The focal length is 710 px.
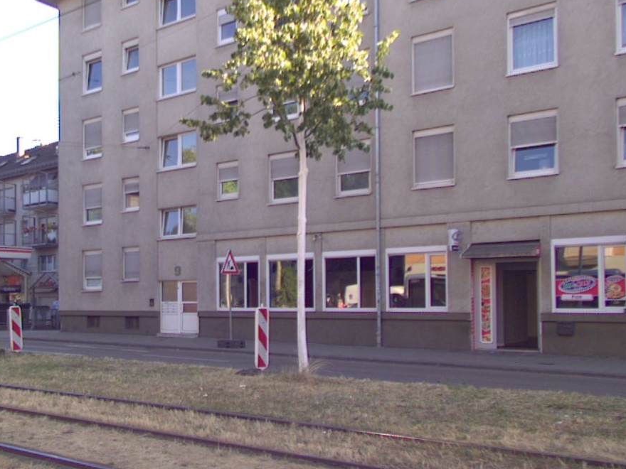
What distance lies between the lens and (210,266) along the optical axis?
25.2 metres

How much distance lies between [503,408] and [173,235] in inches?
805

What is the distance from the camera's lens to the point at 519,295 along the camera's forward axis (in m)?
24.2

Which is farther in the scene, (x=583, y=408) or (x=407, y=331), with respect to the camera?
(x=407, y=331)

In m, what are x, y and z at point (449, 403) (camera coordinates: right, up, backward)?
(1.65, -2.05, -9.20)

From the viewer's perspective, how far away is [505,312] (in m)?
22.2

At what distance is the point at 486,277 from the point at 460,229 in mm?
1443

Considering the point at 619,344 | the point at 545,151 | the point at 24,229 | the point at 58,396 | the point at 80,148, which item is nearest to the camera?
the point at 58,396

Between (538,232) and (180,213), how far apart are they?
40.8 feet

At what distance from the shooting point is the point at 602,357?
1900 centimetres

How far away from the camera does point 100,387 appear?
1096 centimetres

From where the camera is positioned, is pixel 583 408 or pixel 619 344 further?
pixel 619 344

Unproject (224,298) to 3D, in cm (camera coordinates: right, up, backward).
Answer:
(-322, -223, -2555)

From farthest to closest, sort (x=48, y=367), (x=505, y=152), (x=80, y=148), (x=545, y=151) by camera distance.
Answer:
1. (x=80, y=148)
2. (x=545, y=151)
3. (x=505, y=152)
4. (x=48, y=367)

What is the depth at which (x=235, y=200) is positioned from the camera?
2474cm

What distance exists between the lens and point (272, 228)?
23878 millimetres

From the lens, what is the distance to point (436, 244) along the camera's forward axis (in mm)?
21273

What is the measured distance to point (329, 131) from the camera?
12.6 metres

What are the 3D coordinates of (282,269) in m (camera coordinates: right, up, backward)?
(-1.24, -1.37, -28.55)

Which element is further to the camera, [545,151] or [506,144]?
[545,151]

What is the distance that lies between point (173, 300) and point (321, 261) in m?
7.28

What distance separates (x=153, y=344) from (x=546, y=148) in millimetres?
13891

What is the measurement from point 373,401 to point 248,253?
15319 mm
